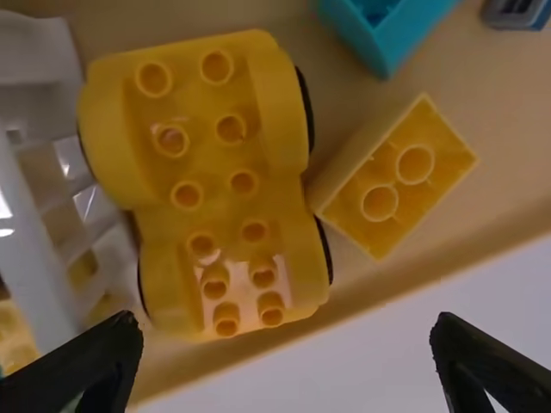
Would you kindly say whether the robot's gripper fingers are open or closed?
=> Open
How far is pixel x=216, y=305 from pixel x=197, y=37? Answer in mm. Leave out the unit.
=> 85
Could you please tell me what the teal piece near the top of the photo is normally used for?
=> Building toy structures
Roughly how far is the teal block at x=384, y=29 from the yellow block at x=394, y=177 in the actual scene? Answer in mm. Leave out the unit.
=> 43
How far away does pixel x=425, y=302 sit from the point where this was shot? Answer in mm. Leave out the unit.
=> 156
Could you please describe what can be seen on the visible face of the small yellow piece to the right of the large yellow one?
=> It has two round, ring-shaped tubes side by side.
